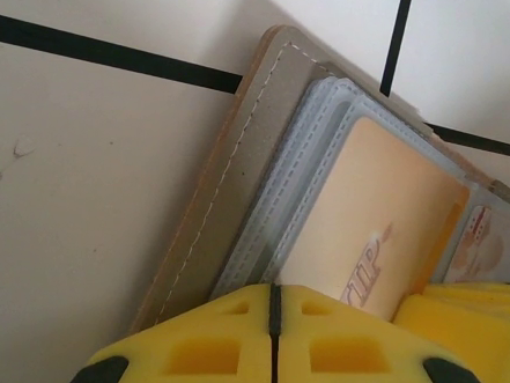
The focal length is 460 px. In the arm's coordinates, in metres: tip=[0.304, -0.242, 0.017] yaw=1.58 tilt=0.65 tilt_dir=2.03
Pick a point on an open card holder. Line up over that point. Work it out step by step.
Open card holder: pixel (236, 172)
Spot straight below the gripper: (245, 283)
Error right in the picture ~ -0.006 m
Error up in the picture ~ 0.028 m
Picture right, in the arm's axes = (cos(yaw), sin(yaw)) = (cos(1.58), sin(1.58)) = (-0.009, 1.000)
Picture up, in the arm's axes = (-sin(yaw), cos(yaw)) = (-1.000, -0.009)
Move = error right * picture right + error up * picture up = -0.006 * (-0.009, 1.000) + 0.028 * (-1.000, -0.009) = (-0.028, -0.006) m
New position = tip + move = (0.304, -0.242) + (-0.028, -0.006) = (0.276, -0.248) m
Length of the move = sqrt((-0.028)**2 + (-0.006)**2) = 0.029 m
Lined up before the move (within 0.02 m)? 0.029 >= 0.02, so no
